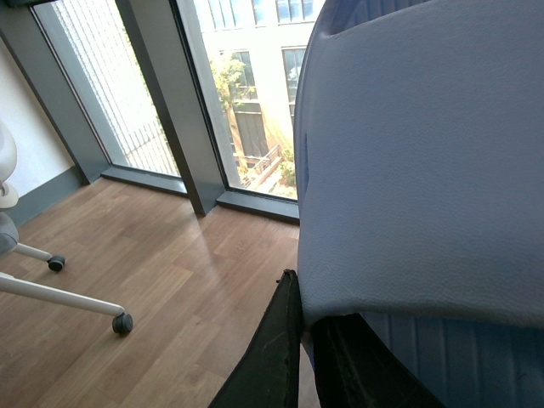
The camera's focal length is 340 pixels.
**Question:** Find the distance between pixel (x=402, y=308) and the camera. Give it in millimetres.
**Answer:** Around 66 millimetres.

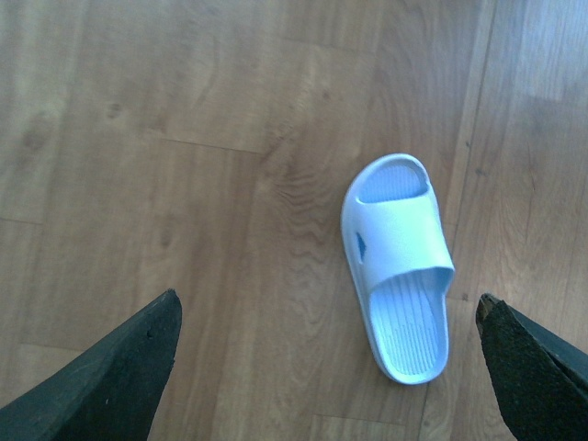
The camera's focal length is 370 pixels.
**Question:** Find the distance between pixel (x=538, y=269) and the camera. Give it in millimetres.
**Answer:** Around 416 millimetres.

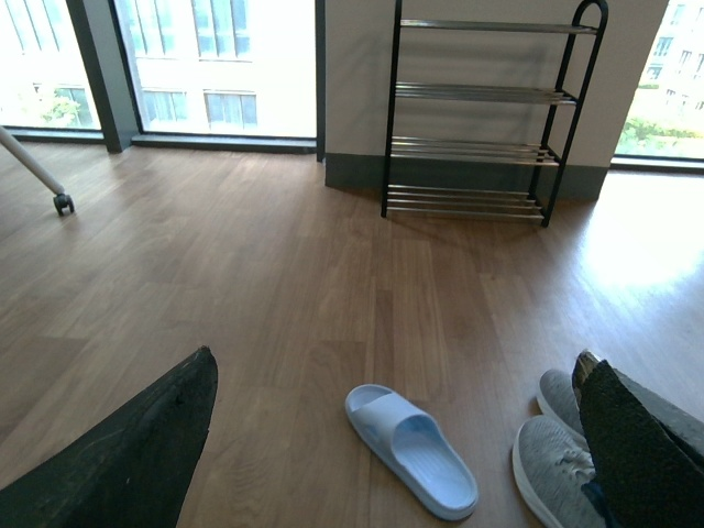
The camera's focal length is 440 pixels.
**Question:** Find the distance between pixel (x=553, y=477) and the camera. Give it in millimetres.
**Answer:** Around 558 millimetres.

